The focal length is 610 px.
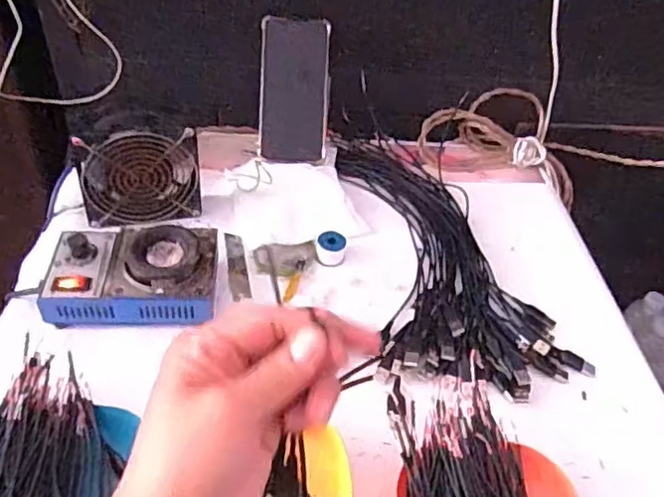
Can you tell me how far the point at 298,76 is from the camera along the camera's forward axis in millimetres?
706

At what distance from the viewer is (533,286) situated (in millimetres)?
643

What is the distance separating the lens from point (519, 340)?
0.567 m

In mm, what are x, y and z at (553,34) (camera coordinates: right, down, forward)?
(255, -247, 707)

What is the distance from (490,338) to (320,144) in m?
0.302

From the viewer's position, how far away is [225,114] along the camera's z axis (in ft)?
2.614

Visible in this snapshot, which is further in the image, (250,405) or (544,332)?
(544,332)

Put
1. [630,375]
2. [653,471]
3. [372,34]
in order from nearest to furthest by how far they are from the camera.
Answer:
[653,471] < [630,375] < [372,34]

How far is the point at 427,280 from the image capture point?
2.060 ft

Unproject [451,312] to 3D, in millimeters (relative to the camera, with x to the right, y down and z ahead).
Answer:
(114, 61, 584)

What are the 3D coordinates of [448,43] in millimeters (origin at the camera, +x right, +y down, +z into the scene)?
(145, -255, 763)

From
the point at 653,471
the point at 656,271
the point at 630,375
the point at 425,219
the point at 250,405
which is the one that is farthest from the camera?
the point at 656,271

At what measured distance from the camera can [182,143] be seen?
621 millimetres

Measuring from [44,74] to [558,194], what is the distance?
647 mm

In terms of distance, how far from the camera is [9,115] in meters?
0.814

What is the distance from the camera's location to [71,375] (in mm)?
476

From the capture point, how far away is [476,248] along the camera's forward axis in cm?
66.2

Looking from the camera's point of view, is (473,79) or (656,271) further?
(656,271)

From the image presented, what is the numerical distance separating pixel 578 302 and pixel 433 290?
15.2 cm

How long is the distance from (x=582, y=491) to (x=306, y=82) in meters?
0.499

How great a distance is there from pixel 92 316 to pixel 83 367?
0.069 m

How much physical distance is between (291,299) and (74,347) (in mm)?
206

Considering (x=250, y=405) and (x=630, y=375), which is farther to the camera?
(x=630, y=375)
